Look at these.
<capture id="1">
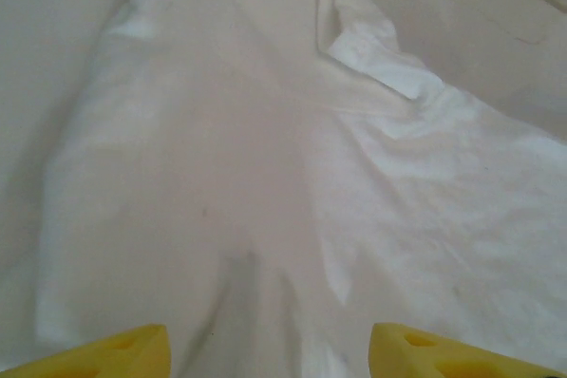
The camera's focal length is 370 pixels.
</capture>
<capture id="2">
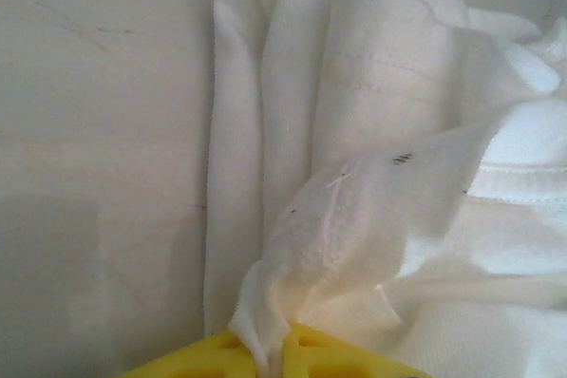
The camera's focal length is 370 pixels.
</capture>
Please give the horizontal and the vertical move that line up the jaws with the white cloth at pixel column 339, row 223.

21 millimeters to the right and 18 millimeters up.

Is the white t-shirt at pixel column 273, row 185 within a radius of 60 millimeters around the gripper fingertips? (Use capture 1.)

No.

